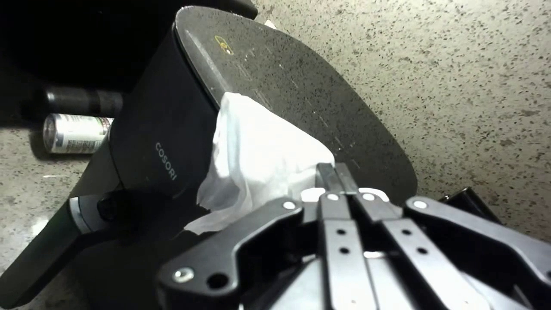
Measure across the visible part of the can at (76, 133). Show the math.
Actual size: about 5.2 cm
Opposite edges: (75, 153), (78, 115)
Size in the image = sqrt((78 - 75)^2 + (153 - 115)^2) = 38 px
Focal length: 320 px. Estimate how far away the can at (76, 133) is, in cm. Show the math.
Distance = focal length * actual size / size in the image = 320 * 5.2 / 38 = 43.8 cm
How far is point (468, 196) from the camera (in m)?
0.280
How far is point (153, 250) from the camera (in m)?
0.265
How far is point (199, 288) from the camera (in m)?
0.078
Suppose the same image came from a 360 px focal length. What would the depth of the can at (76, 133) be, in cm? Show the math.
Distance = focal length * actual size / size in the image = 360 * 5.2 / 38 = 49.3 cm
